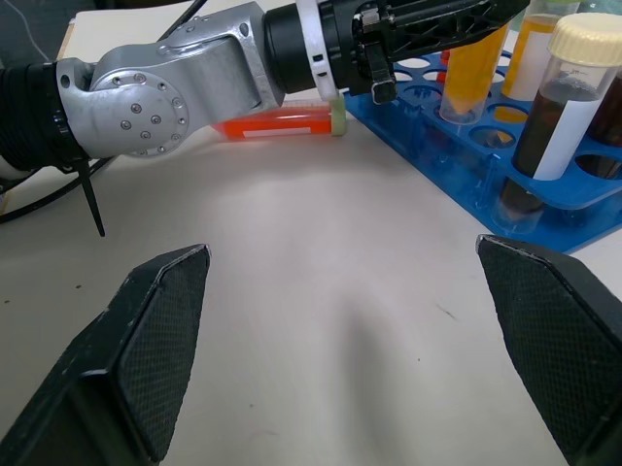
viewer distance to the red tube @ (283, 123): 31.4cm
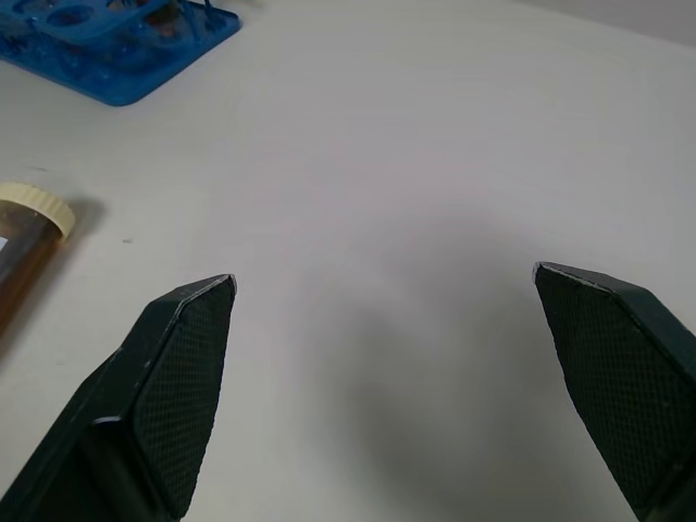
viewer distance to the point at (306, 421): 14.4cm
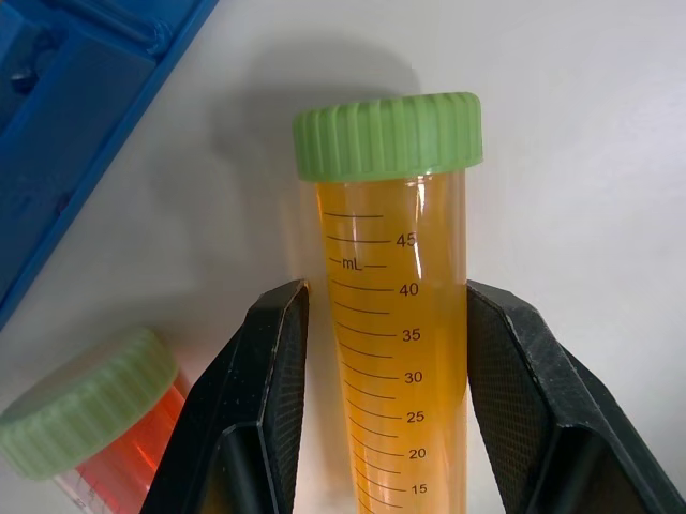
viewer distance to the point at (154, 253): 10.7cm
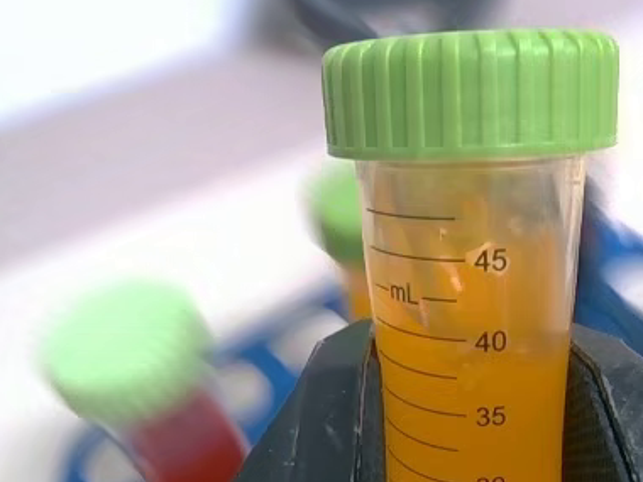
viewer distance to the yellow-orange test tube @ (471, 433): 7.8cm
